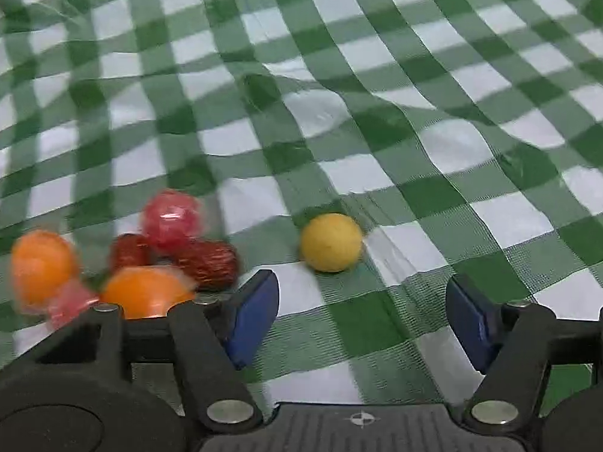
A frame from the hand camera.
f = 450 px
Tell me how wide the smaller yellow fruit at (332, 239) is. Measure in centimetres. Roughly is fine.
3 centimetres.
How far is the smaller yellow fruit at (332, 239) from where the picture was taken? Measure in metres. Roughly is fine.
0.19 metres.
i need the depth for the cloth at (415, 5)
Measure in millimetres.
353 millimetres.
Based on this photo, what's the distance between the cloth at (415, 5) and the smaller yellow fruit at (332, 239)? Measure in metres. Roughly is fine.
0.24 metres.
